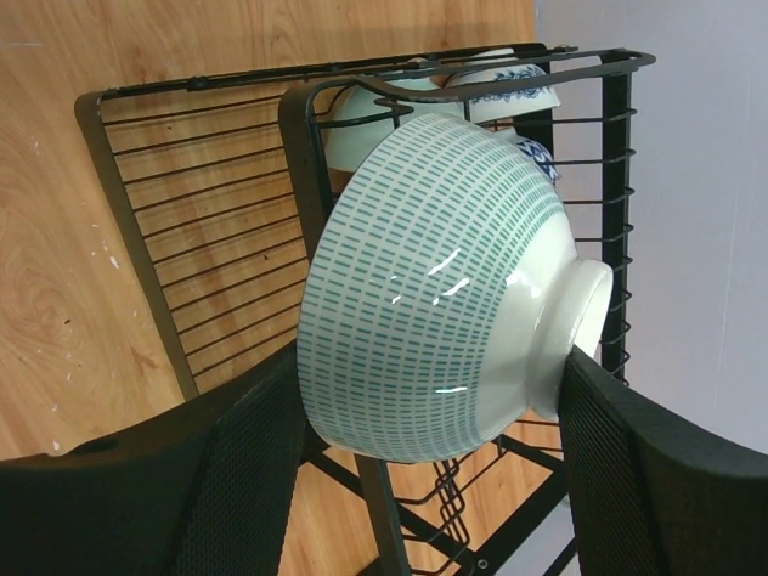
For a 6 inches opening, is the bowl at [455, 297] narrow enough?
yes
